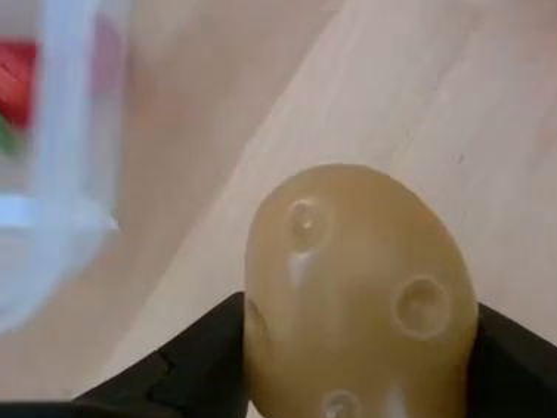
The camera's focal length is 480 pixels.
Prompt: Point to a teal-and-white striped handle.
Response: No teal-and-white striped handle in view, so I can't say.

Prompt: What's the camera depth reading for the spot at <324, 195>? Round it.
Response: Around 8 centimetres

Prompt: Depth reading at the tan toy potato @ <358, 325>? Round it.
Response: Around 7 centimetres

